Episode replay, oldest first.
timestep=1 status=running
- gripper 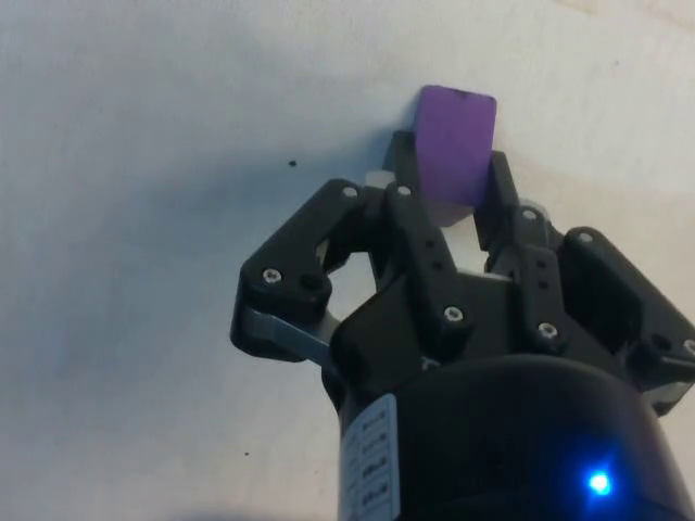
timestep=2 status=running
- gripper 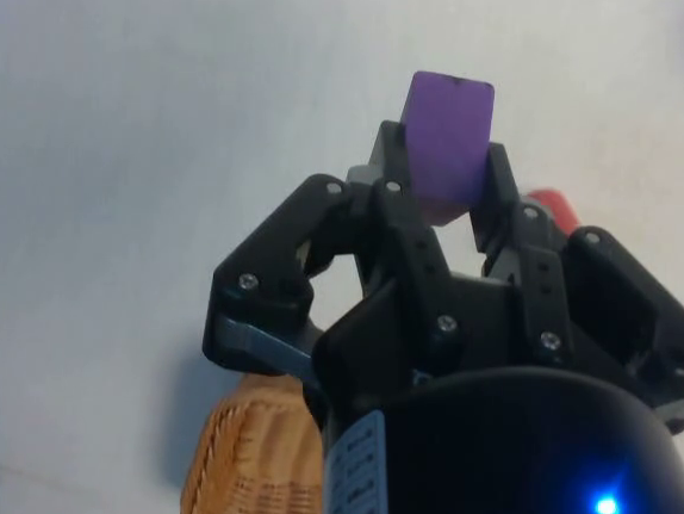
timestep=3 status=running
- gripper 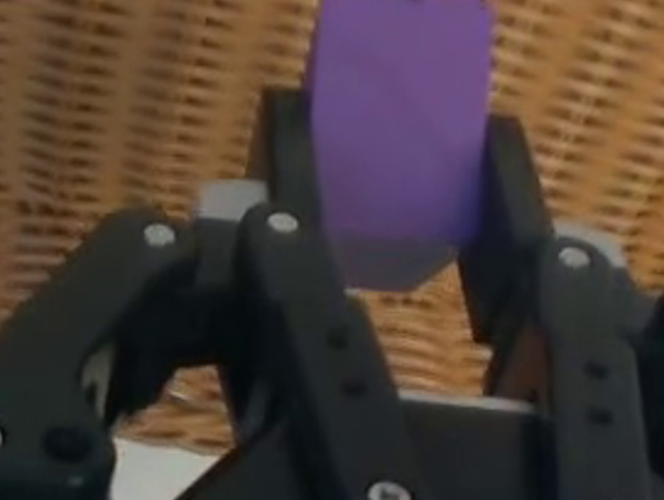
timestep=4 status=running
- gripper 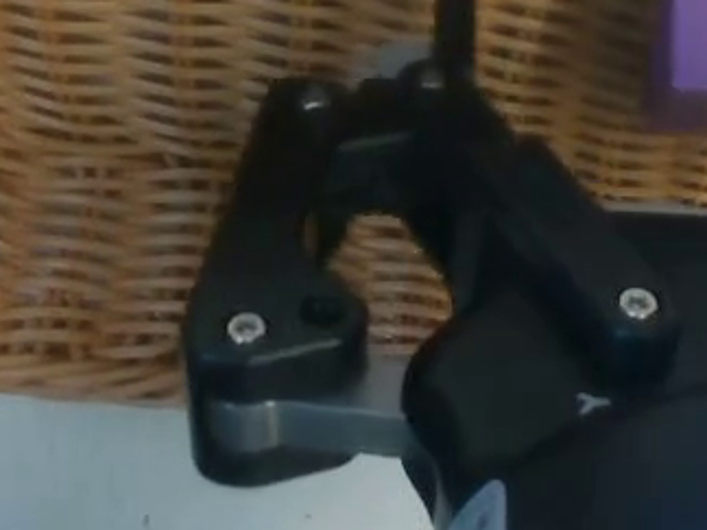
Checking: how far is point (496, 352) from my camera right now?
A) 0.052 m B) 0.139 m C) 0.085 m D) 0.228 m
B)
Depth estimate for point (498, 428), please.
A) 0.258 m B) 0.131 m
B)
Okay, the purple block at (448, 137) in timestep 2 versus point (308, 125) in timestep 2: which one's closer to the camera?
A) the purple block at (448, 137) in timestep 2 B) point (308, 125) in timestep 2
A)
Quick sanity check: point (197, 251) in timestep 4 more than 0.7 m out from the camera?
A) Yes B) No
B)
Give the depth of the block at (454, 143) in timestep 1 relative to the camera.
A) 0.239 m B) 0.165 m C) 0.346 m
A)
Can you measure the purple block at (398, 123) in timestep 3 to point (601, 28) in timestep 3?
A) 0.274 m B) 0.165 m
B)
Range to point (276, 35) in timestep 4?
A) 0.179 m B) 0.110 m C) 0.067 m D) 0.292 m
D)
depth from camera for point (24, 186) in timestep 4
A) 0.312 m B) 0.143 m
A)
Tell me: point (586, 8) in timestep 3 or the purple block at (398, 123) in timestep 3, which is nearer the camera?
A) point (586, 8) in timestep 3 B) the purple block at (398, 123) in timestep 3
B)
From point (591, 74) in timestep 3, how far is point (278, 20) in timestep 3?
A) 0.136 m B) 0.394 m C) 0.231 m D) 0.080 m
D)
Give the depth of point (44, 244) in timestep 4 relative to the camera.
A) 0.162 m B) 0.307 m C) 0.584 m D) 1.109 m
B)
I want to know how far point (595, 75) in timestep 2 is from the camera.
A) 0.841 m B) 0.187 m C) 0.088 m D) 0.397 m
D)
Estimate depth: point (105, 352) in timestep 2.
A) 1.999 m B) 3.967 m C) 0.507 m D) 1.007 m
C)
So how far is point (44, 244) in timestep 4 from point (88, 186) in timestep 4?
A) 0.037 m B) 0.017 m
B)
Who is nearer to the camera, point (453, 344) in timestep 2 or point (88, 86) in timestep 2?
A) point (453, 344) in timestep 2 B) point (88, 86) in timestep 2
A)
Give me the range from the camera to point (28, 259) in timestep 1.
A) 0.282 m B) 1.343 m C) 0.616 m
A)
